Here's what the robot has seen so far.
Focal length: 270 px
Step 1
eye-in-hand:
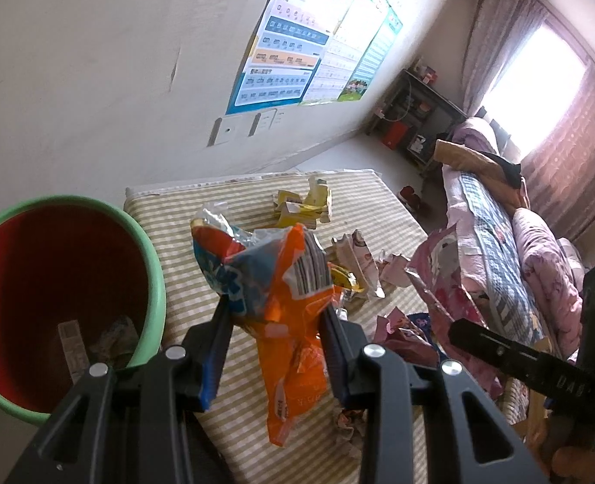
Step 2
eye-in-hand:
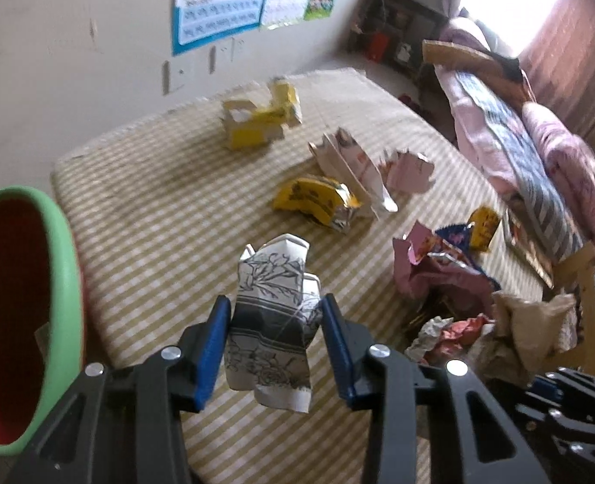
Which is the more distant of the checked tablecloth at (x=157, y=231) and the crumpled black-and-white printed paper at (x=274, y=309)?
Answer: the checked tablecloth
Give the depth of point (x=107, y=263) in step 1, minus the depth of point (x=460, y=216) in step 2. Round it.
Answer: -4cm
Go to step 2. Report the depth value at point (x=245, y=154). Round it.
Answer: around 25cm
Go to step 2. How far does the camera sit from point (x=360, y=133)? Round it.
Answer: around 33cm
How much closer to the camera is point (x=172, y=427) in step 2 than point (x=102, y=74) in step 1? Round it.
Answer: 22cm
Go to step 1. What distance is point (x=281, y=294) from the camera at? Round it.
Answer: around 9cm
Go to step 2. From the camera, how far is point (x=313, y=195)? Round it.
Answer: around 21cm
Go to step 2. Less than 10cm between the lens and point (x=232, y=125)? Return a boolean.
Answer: false
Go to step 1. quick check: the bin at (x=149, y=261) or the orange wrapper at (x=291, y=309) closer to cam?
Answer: the orange wrapper
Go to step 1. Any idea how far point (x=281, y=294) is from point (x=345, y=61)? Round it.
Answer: around 118cm
